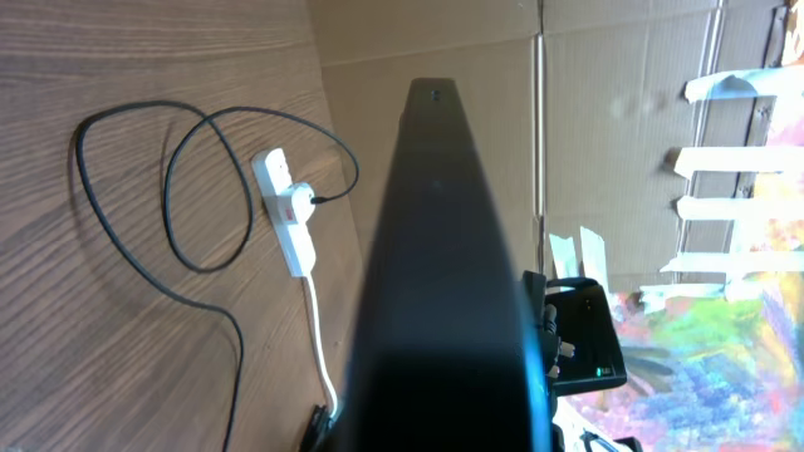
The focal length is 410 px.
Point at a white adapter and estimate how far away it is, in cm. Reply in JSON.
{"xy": [285, 195], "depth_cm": 58.1}
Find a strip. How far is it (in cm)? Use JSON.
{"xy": [776, 82], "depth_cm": 75.8}
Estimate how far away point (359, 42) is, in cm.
83.0
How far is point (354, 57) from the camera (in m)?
0.84
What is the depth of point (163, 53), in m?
0.42
